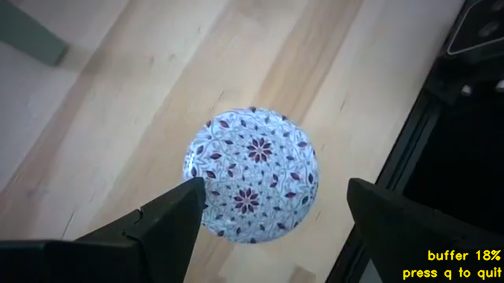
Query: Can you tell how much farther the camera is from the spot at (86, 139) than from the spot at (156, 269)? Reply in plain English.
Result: Relative to the spot at (156, 269), the spot at (86, 139) is further back by 7.2 cm.
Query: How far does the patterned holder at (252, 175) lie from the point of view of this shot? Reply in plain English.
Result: Along the camera's viewing axis, the patterned holder at (252, 175) is 11.4 cm out.
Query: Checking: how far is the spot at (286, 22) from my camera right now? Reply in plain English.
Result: Along the camera's viewing axis, the spot at (286, 22) is 16.3 cm out.
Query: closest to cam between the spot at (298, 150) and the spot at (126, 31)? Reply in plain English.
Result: Of the two, the spot at (298, 150) and the spot at (126, 31), the one nearest the camera is the spot at (298, 150).
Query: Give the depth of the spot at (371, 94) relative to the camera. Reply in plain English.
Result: The spot at (371, 94) lies at roughly 17.4 cm from the camera.
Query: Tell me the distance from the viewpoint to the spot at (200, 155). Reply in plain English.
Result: Relative to the camera, the spot at (200, 155) sits at a depth of 11.2 cm.
